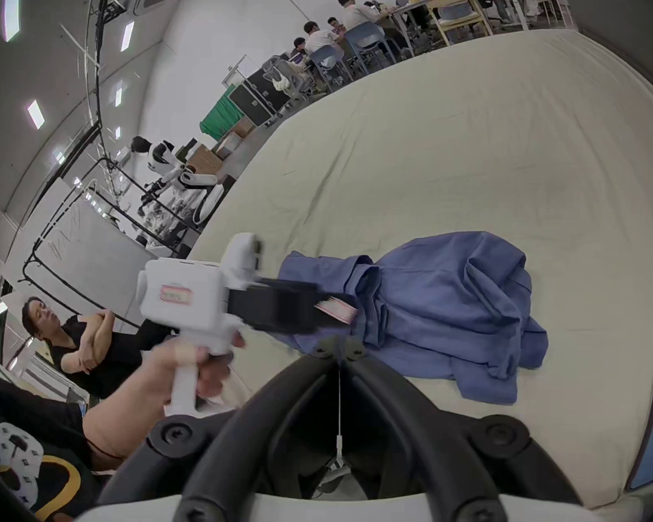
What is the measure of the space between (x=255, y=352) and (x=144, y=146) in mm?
2836

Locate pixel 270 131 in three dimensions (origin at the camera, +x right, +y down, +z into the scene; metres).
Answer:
(-1.266, -2.801, 4.541)

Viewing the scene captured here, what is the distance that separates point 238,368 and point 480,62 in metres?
1.15

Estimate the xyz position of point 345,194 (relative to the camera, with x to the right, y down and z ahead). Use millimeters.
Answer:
(44, -155, 527)

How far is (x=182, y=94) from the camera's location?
6.58 m

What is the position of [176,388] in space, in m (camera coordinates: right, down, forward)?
(-0.162, 0.139, 0.198)

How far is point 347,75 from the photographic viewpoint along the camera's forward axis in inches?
120.57

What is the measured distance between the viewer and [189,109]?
7.15 meters

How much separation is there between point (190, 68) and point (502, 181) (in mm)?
9943

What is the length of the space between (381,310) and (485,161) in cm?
31.8

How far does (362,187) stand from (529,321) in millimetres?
420

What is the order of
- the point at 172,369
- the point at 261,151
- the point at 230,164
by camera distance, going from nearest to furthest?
1. the point at 172,369
2. the point at 261,151
3. the point at 230,164

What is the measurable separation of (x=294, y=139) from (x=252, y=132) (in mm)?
6640

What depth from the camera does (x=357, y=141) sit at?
2.093ft

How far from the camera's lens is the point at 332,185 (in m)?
0.58

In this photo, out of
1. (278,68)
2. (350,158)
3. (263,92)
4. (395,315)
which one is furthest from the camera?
(263,92)

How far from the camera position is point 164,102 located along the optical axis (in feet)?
22.78

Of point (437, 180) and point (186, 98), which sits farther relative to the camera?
point (186, 98)

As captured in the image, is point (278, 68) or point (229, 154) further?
point (229, 154)

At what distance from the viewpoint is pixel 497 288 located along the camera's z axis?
7.43 inches

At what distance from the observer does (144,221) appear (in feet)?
13.37

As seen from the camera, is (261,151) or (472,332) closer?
(472,332)

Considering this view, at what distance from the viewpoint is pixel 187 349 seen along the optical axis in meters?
0.20
